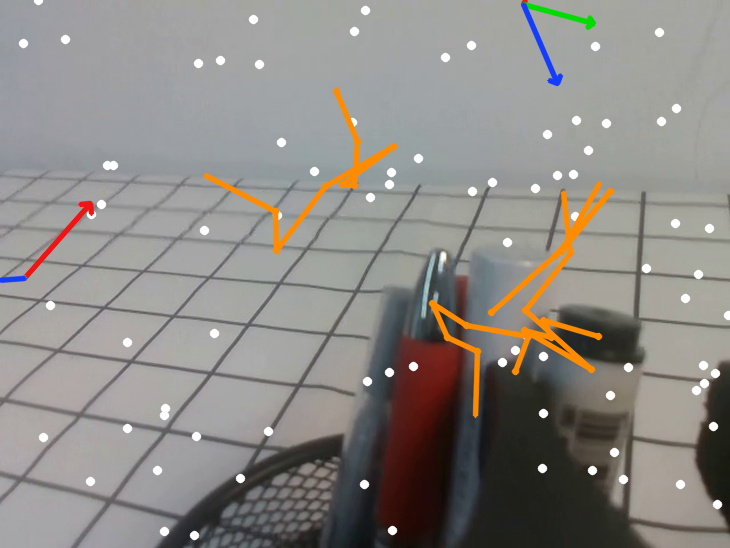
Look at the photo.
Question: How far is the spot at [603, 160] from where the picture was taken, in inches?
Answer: 17.5 inches.

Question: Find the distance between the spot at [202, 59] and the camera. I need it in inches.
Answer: 20.6 inches.

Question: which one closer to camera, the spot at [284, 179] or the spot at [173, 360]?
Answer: The spot at [173, 360].

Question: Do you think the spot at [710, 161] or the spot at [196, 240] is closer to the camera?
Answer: The spot at [710, 161].

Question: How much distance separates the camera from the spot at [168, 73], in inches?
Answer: 21.4 inches.

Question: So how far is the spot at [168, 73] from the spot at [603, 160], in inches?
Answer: 13.1 inches.

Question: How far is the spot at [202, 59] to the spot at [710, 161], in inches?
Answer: 14.1 inches.

